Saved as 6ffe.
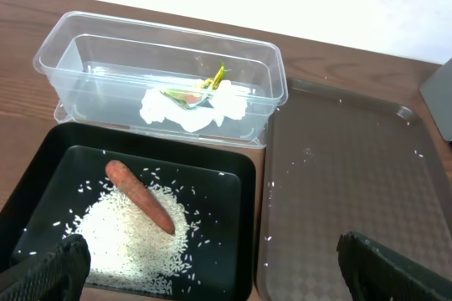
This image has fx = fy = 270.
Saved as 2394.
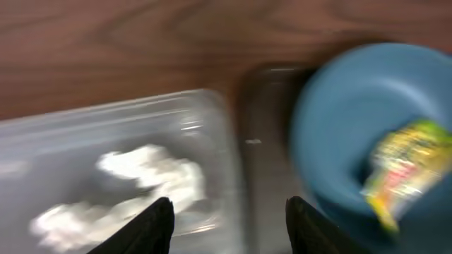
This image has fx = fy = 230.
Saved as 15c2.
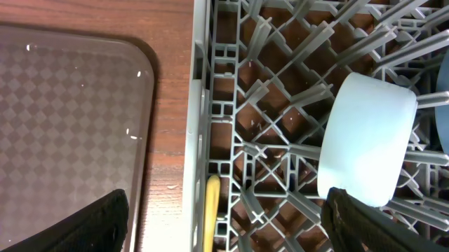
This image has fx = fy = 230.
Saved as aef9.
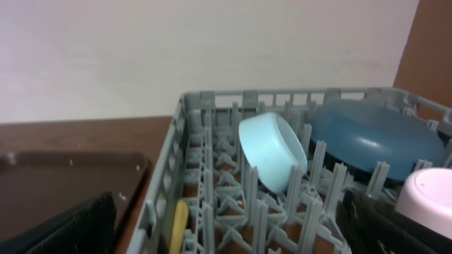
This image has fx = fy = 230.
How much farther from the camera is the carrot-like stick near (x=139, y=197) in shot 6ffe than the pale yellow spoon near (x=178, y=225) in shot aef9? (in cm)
5.2
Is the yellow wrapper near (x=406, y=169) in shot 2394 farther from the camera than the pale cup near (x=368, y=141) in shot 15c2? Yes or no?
Yes.
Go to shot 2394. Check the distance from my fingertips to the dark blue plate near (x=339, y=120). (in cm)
21.3
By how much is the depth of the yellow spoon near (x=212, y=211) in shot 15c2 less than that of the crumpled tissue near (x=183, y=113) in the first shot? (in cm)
15.0
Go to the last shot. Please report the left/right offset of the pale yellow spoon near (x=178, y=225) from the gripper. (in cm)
left by 5.5
